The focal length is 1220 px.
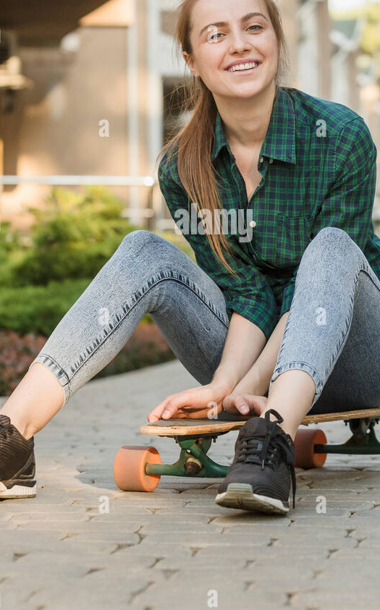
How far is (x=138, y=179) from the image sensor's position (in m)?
14.2

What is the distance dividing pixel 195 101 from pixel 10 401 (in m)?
1.45

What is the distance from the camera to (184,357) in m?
4.39

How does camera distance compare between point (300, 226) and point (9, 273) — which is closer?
point (300, 226)

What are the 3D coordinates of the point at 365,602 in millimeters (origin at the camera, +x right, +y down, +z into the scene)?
(408, 692, 2870)

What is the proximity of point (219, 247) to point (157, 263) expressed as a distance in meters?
0.33

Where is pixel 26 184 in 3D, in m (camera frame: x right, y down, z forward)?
(-1.95, -1.44, 14.55)

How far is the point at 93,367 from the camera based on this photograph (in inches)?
154

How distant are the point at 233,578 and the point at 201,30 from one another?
2093 mm

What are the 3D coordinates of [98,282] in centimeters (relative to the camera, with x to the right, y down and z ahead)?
(-30, -7, 399)

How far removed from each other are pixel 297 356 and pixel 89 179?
34.0ft

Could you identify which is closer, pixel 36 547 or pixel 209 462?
pixel 36 547

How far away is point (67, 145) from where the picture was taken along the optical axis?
17.1 meters

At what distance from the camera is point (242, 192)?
173 inches

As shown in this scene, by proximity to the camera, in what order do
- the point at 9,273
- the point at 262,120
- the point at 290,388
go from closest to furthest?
1. the point at 290,388
2. the point at 262,120
3. the point at 9,273

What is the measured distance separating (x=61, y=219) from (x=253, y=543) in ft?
26.3

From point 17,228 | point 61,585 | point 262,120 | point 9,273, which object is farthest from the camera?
point 17,228

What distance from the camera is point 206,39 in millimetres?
4314

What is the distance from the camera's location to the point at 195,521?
380 centimetres

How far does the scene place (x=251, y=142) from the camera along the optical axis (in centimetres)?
445

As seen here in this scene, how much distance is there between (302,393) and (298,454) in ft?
4.09

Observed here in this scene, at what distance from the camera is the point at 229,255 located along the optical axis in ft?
14.2

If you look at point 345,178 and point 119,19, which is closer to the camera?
point 345,178
